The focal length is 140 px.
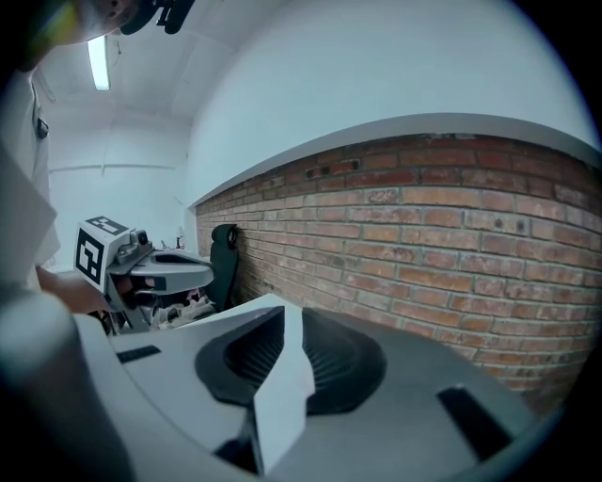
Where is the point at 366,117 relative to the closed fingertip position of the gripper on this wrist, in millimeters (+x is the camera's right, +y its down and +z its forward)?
(178, -360, 157)

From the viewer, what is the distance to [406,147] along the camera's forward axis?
12.49 inches

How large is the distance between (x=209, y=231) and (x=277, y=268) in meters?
1.224

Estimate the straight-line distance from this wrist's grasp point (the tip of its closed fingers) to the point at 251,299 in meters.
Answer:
1.022

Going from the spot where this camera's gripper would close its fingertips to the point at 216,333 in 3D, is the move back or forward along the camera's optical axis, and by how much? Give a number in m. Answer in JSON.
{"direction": "back", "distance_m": 0.048}

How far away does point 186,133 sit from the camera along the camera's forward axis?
1665mm

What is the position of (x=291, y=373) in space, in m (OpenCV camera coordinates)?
(-0.017, 0.381, 0.324)

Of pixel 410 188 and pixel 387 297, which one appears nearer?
pixel 410 188

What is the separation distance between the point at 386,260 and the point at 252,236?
29.55 inches

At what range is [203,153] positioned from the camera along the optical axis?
110.5 cm

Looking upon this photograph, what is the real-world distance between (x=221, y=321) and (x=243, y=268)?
3.342ft

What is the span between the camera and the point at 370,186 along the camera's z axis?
415 millimetres

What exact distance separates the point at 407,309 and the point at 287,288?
0.542 m

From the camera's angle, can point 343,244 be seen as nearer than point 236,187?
Yes

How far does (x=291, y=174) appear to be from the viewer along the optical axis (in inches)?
24.61

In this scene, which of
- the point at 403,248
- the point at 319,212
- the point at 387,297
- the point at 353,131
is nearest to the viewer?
the point at 353,131

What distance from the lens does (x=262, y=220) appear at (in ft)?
2.624

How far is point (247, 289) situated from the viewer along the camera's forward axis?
1.006 meters

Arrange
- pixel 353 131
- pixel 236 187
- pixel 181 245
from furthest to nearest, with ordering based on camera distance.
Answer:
pixel 181 245
pixel 236 187
pixel 353 131

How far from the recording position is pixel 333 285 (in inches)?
21.36

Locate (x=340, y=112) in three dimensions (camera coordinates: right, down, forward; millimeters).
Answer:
(120, -353, 300)

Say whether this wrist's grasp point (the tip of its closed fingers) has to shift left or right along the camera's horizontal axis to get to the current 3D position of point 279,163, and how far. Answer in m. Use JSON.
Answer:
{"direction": "left", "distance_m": 0.067}

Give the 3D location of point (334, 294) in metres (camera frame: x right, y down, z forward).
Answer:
(0.150, 0.211, 0.541)

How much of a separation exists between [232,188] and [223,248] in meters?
0.466

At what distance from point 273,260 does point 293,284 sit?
18.1 centimetres

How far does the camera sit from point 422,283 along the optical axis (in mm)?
332

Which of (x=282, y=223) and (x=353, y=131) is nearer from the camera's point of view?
(x=353, y=131)
